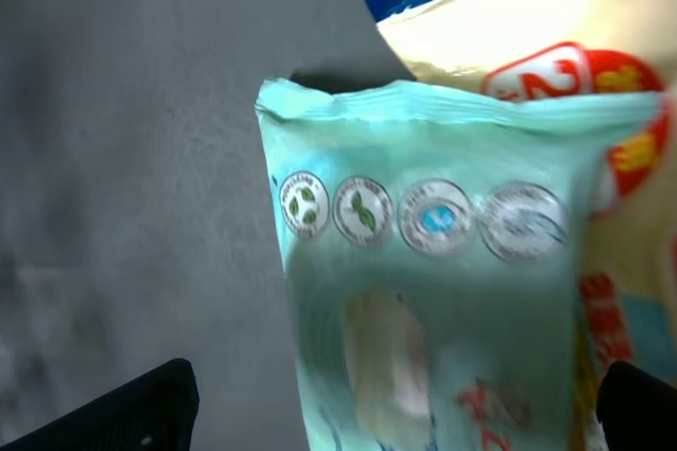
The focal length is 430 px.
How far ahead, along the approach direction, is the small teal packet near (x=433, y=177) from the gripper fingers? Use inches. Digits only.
0.5
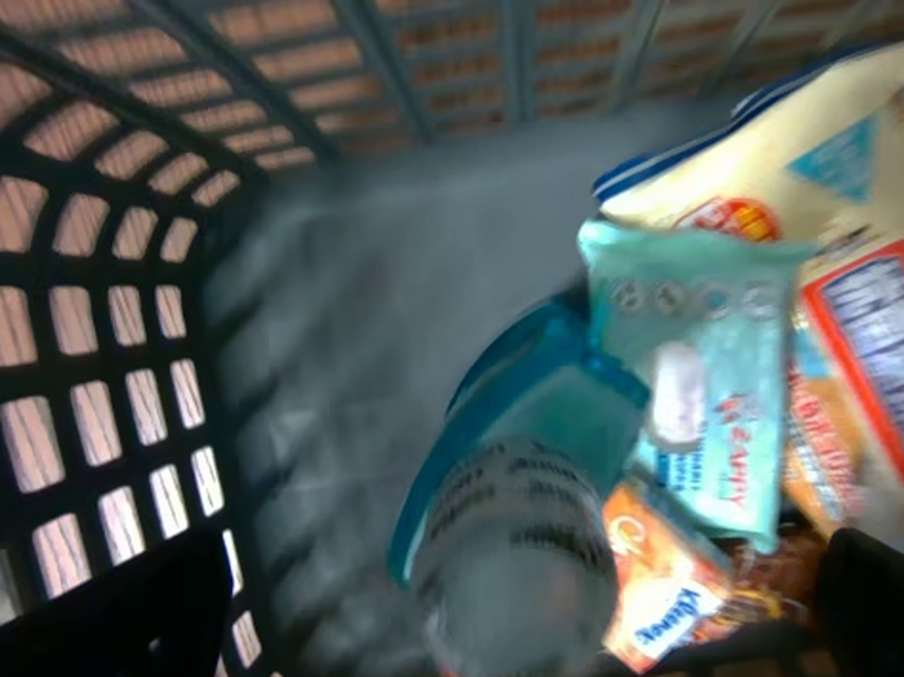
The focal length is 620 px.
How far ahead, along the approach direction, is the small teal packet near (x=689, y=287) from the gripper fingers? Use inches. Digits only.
5.6
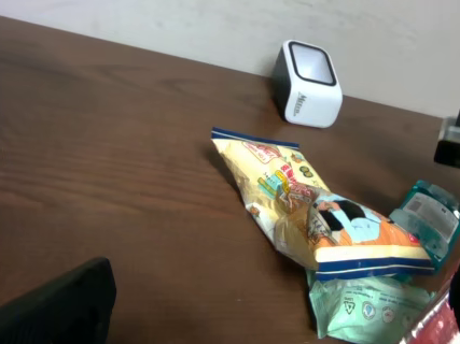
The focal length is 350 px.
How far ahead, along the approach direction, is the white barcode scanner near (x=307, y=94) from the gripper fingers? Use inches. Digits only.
16.0
